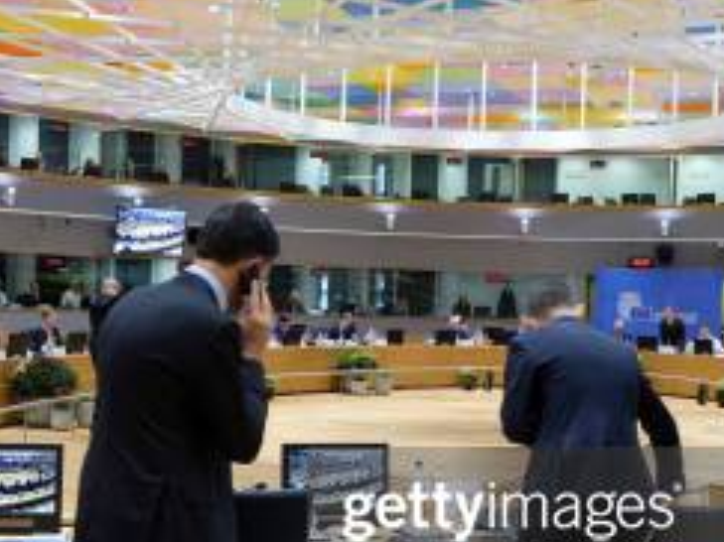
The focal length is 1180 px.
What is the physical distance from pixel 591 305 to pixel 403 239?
4655 millimetres

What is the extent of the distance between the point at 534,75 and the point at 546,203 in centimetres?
780

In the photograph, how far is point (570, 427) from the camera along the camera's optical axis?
4006mm

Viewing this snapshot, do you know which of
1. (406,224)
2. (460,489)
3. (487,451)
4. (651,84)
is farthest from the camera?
(406,224)

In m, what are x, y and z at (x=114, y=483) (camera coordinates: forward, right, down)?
(2.66, -0.57, 0.49)

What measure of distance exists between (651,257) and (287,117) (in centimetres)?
960

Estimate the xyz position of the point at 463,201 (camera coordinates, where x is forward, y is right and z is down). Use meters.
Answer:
(28.38, 2.25, -1.59)

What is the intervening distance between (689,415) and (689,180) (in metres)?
12.8

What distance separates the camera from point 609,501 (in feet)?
13.3

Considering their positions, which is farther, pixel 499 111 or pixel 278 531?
pixel 499 111

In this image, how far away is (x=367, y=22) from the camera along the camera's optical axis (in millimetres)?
13331

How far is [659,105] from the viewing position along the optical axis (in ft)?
86.1

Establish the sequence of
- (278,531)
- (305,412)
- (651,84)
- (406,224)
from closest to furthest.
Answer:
1. (278,531)
2. (305,412)
3. (651,84)
4. (406,224)

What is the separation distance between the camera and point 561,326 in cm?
421

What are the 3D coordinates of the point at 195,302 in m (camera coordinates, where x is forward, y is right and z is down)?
(2.71, -0.38, 0.07)

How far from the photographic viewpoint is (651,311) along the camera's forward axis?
1073 inches

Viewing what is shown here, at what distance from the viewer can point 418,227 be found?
2776cm

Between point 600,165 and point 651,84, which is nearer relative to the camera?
point 651,84

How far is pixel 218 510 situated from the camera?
272 centimetres

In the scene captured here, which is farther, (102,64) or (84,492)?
(102,64)

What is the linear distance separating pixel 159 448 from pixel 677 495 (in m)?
2.75

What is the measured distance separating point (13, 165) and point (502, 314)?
11945 millimetres

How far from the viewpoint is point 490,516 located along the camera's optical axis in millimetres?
4930
